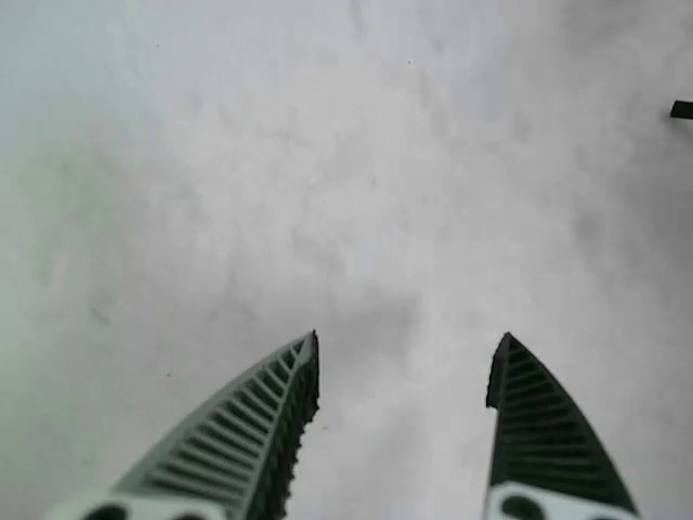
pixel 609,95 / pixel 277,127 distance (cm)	10
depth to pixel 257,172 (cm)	15
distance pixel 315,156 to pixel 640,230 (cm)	10
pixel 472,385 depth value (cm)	14
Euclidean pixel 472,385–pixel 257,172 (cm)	9
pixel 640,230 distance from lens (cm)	14
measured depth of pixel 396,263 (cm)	15
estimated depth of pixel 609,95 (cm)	14
